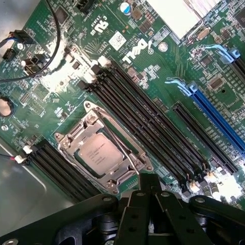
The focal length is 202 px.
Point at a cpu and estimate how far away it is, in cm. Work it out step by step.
Pixel: (97, 152)
Endpoints: (87, 141), (112, 166)
Size in the image = sqrt((112 - 87)^2 + (166 - 141)^2) = 35 px
Physical size: about 4.0 cm
Distance from the camera = focal length * physical size / size in the image = 202 * 4.0 / 35 = 23.1 cm
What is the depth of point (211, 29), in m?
0.166
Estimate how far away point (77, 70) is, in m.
0.201
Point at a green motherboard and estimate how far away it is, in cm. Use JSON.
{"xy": [138, 66], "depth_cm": 18.8}
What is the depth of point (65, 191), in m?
0.258
